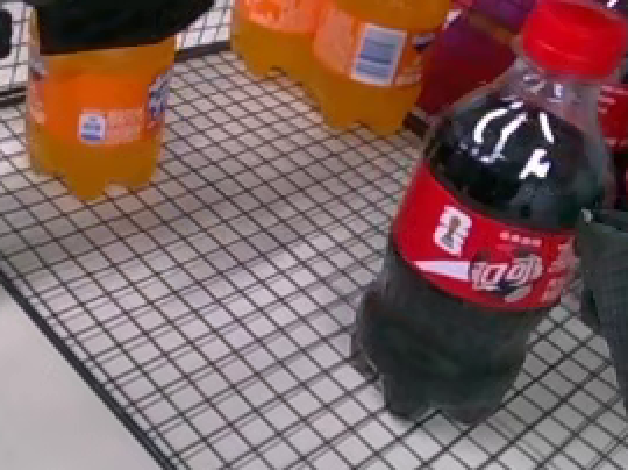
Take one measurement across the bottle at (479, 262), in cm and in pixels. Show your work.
Real size ≈ 15.1 cm
Opposite edges: (418, 415), (586, 1)
Size in pixels = √((586 - 418)² + (415 - 1)²) = 447 px
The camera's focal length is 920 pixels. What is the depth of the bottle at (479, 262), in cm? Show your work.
Depth = focal length · real size / size in pixels = 920 · 15.1 / 447 = 31.1 cm
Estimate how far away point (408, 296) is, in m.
0.308
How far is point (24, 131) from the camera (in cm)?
44.3
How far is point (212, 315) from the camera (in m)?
0.364
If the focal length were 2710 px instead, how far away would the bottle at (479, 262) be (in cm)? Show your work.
Depth = focal length · real size / size in pixels = 2710 · 15.1 / 447 = 91.5 cm
